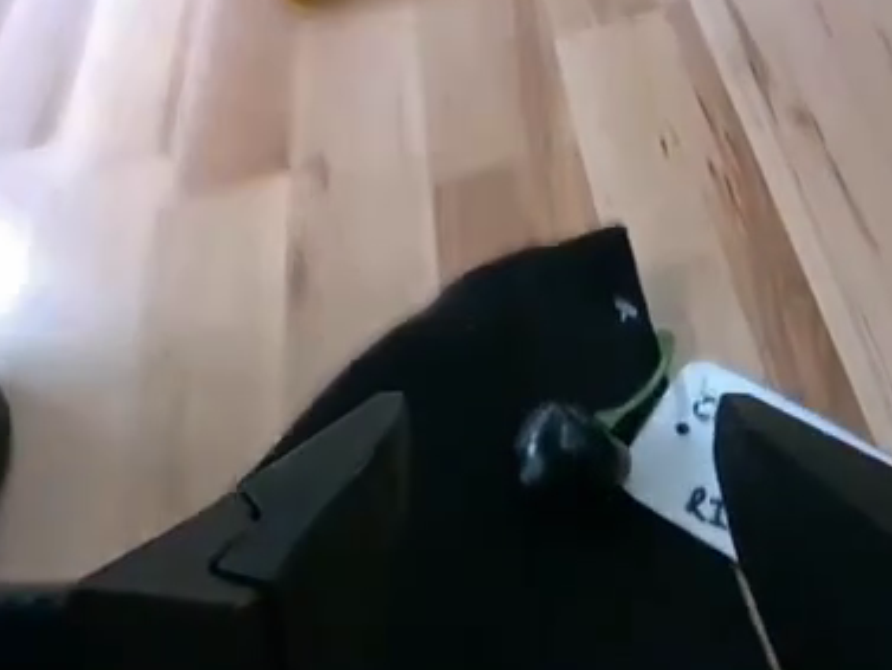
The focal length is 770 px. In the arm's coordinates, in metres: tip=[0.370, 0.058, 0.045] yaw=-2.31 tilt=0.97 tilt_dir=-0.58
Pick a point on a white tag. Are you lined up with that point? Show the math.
White tag: at (673, 479)
Where the gripper would land, going straight down: (620, 545)
Offset right in the picture ~ 0.013 m
Offset up in the picture ~ 0.013 m
Picture right, in the arm's axes = (cos(yaw), sin(yaw)) = (cos(-2.31), sin(-2.31)) = (-0.674, -0.739)
Picture up, in the arm's axes = (-sin(yaw), cos(yaw)) = (0.739, -0.674)
Move = offset right * picture right + offset up * picture up = 0.013 * (-0.674, -0.739) + 0.013 * (0.739, -0.674) = (0.001, -0.018) m
Goal = tip + move = (0.370, 0.058) + (0.001, -0.018) = (0.371, 0.040) m
Distance to move = sqrt(0.001**2 + (-0.018)**2) = 0.018 m
Lined up (within 0.02 m)? 0.018 < 0.02, so yes
